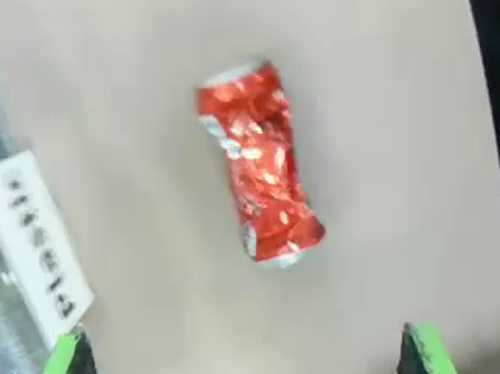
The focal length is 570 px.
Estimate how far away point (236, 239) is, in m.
0.388
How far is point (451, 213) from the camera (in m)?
0.412
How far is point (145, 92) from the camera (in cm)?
35.8
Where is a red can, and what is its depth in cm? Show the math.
Position in the image: (261, 162)
Opposite edges: (230, 71), (296, 259)
Size in pixels = sqrt((296 - 230)**2 + (259 - 71)**2) = 199 px
True size ~ 11.9 cm
Depth = focal length * true size / size in pixels = 570 * 11.9 / 199 = 34.1 cm
